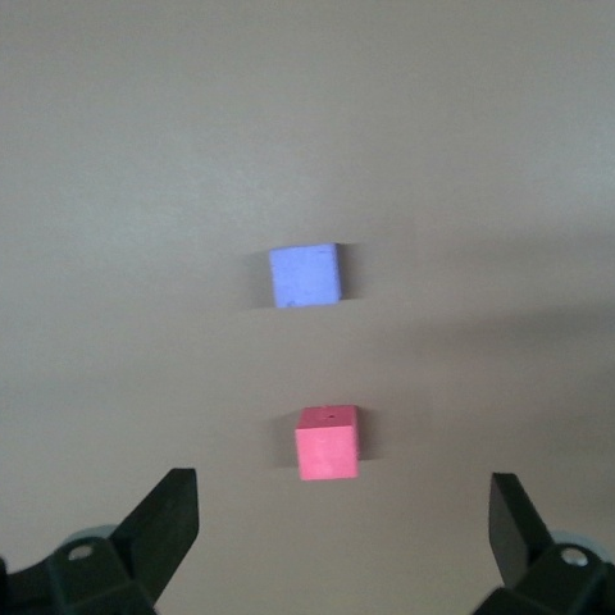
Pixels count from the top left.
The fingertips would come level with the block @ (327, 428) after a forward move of 13.8 inches.
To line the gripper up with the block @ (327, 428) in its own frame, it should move 1.6 inches left and 3.6 inches down.
